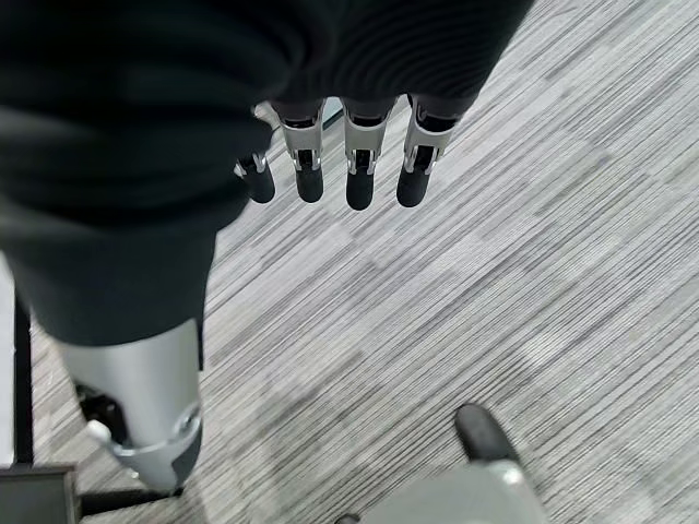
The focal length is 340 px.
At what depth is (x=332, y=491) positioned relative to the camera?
621 mm

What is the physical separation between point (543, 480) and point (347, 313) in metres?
0.420

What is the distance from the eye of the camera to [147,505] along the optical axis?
743 millimetres

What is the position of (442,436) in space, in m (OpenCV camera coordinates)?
(0.187, 0.268, 0.583)

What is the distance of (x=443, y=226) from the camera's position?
2.361 ft

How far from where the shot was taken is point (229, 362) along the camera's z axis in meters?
0.796

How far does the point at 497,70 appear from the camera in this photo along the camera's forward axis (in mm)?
827

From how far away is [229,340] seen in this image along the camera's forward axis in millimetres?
819

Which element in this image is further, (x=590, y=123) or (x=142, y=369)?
(x=590, y=123)

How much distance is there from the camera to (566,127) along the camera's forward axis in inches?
27.77

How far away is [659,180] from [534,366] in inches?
15.82

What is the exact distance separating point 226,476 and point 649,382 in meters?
0.754

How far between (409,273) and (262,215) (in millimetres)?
447

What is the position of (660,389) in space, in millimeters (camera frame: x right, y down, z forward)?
(478, 162, 497)

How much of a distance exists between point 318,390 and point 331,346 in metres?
0.090

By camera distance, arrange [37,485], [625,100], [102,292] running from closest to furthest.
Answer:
[102,292], [37,485], [625,100]

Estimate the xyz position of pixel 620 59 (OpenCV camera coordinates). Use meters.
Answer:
(0.612, -0.463, 0.720)

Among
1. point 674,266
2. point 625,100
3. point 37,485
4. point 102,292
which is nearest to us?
point 102,292

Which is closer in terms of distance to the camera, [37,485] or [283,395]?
[37,485]

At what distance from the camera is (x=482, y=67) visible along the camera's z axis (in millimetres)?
92

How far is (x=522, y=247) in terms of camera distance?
643 millimetres

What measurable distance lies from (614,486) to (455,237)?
1.508 ft
